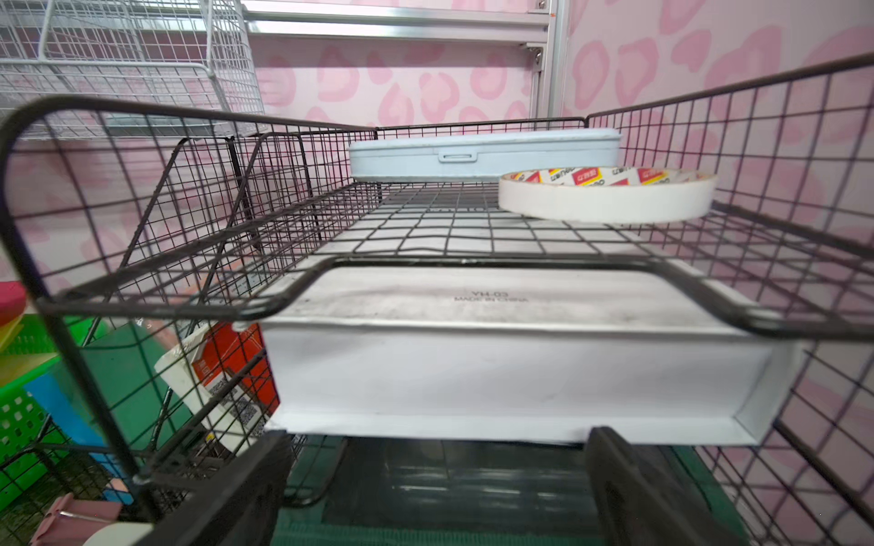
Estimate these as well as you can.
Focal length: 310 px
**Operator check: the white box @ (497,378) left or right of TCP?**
right

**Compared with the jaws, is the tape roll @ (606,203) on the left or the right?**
right

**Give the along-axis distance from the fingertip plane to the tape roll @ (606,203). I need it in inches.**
3.9

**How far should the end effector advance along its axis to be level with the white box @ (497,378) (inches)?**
0.6

